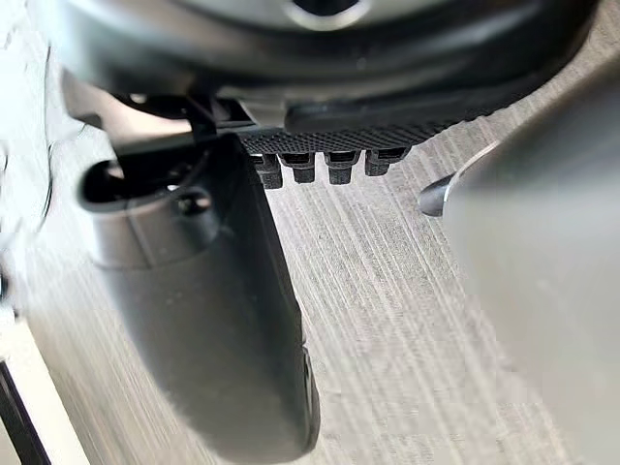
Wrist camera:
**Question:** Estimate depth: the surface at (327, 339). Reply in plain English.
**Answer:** The surface at (327, 339) sits 75.6 centimeters from the camera.

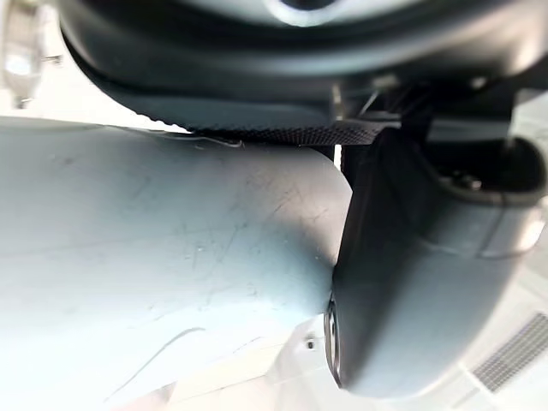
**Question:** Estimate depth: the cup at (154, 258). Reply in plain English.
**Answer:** The cup at (154, 258) sits 5.6 centimeters from the camera.

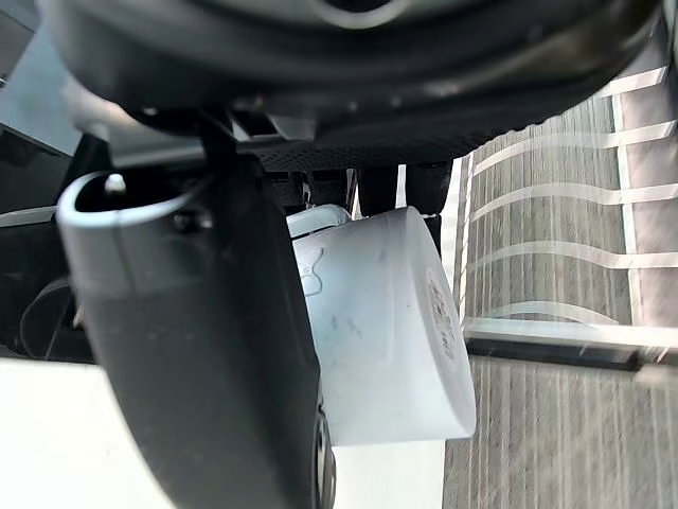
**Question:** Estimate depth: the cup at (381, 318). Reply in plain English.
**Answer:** The cup at (381, 318) sits 9.6 centimeters from the camera.

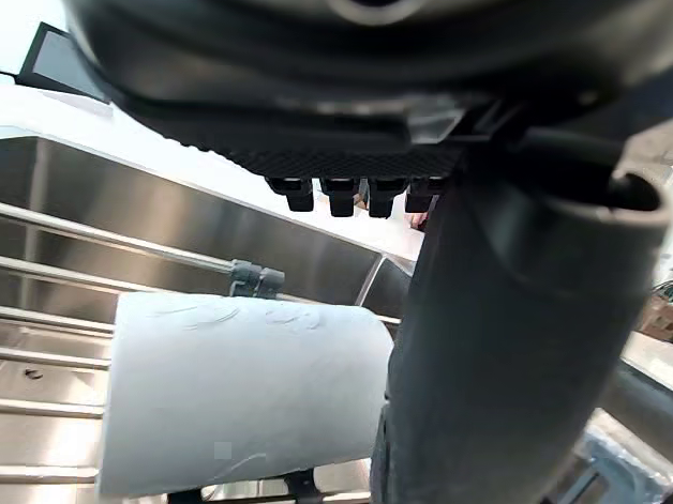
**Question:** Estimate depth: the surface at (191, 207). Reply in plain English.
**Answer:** The surface at (191, 207) sits 35.9 centimeters from the camera.

